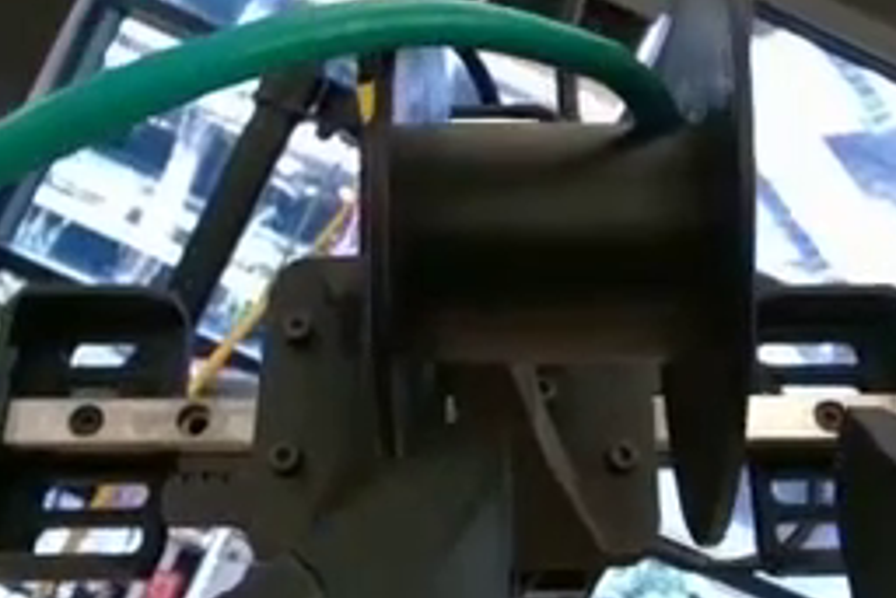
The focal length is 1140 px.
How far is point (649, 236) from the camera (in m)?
0.125
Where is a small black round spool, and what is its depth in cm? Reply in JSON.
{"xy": [558, 236], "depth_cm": 12.7}
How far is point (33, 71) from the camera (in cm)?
343.9
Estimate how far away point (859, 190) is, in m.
3.729
